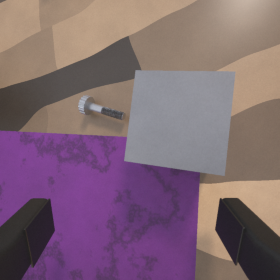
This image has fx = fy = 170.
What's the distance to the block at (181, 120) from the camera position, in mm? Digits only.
77
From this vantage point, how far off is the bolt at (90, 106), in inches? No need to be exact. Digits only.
5
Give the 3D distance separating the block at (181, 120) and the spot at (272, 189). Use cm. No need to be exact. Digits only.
8
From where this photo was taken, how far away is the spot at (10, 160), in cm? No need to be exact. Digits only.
15
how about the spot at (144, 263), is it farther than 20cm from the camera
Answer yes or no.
no
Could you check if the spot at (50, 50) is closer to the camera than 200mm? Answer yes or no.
yes
